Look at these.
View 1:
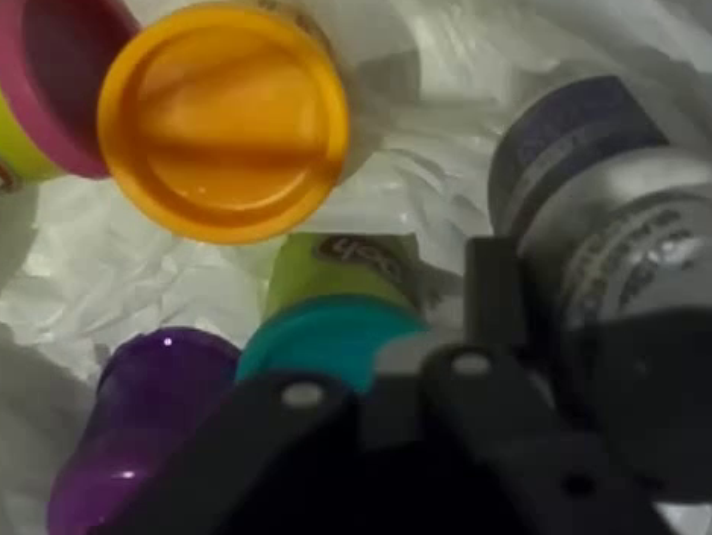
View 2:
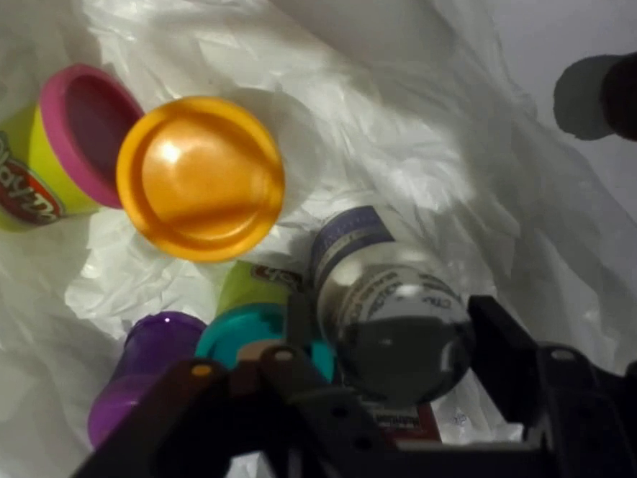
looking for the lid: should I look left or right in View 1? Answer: left
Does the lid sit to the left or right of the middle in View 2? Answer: left
